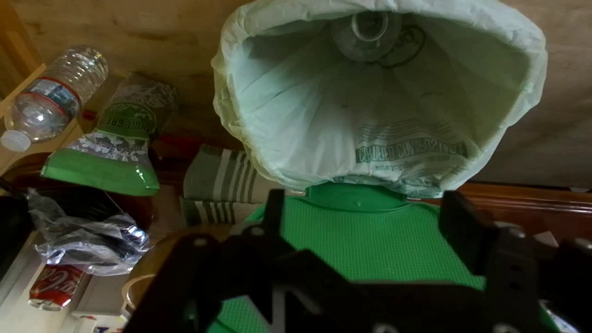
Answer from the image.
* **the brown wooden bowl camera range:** 17.6 inches
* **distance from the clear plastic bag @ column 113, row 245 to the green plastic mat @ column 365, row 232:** 16.2 inches
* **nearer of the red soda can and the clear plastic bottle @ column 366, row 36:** The clear plastic bottle
